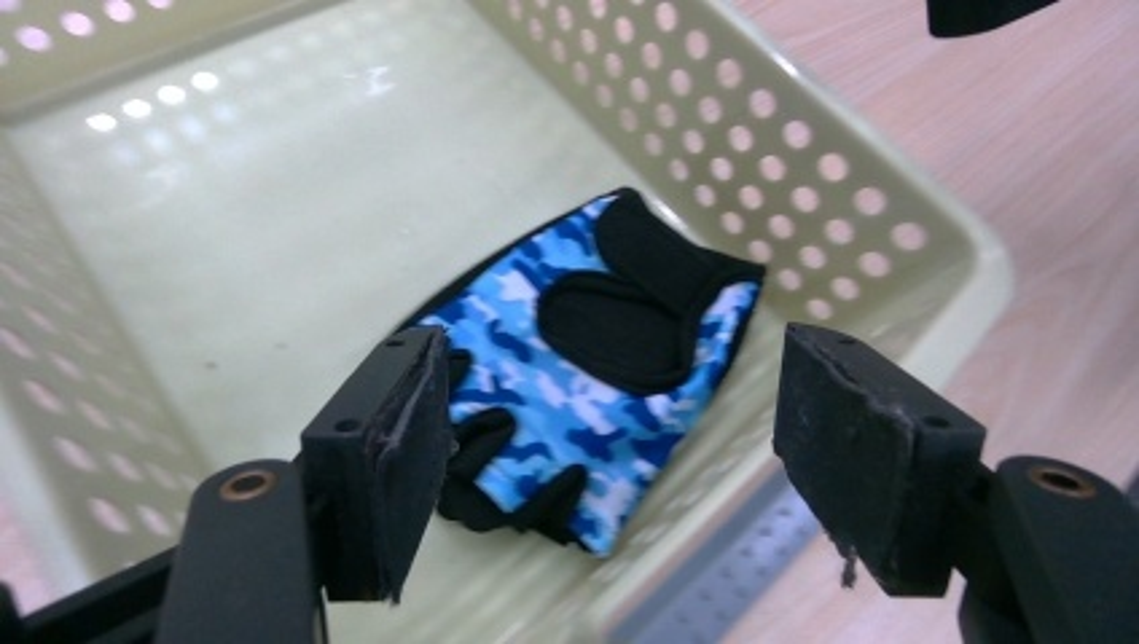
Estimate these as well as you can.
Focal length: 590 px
Do you know how wide the glove is? Report lengths in cm. Spell it out.
Nine centimetres.
Any idea how far the basket seen at (283, 156) is from the glove seen at (595, 320)? Report lengths in cm. Spell it out.
Fourteen centimetres.
